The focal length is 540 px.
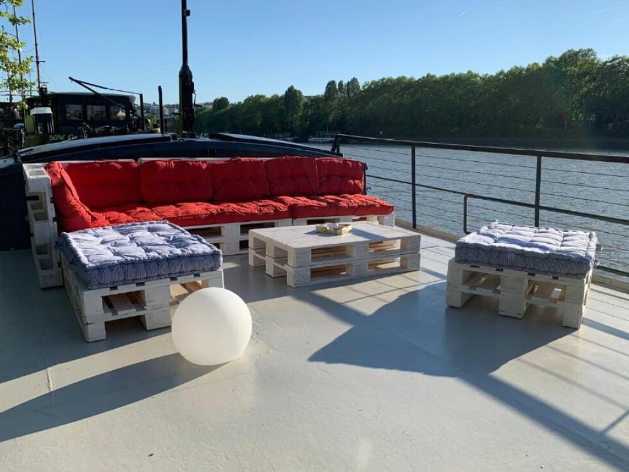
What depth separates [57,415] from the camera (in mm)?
2259

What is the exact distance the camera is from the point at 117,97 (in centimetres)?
1416

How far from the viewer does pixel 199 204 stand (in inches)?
196

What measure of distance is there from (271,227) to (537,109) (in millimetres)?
57791

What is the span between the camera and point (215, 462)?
192 centimetres

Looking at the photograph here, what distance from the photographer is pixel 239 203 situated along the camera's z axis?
204 inches

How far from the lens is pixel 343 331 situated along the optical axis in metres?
3.19

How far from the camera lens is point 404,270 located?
4466mm

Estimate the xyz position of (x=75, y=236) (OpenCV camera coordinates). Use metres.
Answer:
(-1.60, 0.01, 3.61)

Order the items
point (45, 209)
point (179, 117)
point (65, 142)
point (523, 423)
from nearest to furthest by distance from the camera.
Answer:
point (523, 423)
point (45, 209)
point (65, 142)
point (179, 117)

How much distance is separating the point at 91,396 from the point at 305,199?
336 centimetres

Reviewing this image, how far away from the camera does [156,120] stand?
55.5 ft

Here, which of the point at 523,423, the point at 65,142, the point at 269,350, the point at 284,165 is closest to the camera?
the point at 523,423

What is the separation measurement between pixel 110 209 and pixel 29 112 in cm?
1300

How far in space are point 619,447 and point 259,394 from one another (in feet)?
4.74

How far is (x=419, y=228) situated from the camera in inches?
246

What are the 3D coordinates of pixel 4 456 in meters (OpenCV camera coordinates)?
(-1.13, 0.80, 1.96)

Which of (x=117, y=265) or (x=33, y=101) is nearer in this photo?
(x=117, y=265)

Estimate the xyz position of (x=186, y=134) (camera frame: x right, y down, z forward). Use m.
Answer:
(-1.91, -1.51, 8.05)

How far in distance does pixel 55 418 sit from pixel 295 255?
6.81 feet

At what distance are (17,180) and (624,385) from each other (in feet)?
17.6

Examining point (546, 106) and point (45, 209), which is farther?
point (546, 106)

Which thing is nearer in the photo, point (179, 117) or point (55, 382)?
point (55, 382)
